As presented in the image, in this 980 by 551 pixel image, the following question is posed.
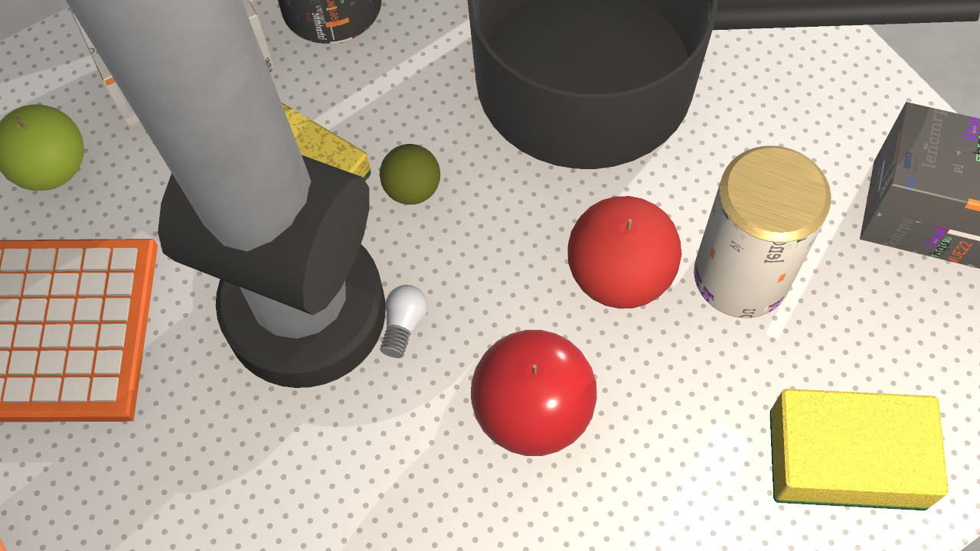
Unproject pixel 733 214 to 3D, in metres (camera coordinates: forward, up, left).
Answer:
(0.689, 0.036, -0.144)

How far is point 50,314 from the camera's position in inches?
30.85

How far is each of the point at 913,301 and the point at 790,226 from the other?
0.164 meters

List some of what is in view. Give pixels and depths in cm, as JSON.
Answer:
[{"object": "bulb", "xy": [402, 318], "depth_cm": 76.9}, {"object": "ball", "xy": [409, 174], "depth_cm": 79.8}]

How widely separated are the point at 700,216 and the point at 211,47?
0.441 m

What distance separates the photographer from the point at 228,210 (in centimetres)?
58.9

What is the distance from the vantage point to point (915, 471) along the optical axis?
0.701 metres

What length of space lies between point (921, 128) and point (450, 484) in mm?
385

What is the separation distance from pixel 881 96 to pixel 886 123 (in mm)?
23

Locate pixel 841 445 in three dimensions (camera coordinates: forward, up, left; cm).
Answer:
(70.9, -10.3, -21.4)

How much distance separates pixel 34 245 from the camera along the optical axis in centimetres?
81.0

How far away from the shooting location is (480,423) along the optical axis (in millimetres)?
722

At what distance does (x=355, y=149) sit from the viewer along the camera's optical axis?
0.821m

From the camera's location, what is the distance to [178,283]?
810 millimetres

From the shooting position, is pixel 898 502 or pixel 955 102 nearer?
pixel 898 502

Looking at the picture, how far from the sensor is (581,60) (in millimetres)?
878

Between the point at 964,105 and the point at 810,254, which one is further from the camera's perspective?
the point at 964,105

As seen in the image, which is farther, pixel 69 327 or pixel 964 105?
pixel 964 105
